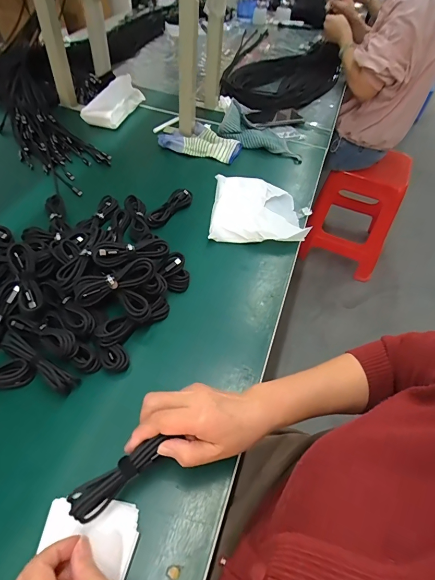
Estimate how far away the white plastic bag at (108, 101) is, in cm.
83.1
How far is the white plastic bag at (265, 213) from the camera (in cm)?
64.3
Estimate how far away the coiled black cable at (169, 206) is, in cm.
62.3
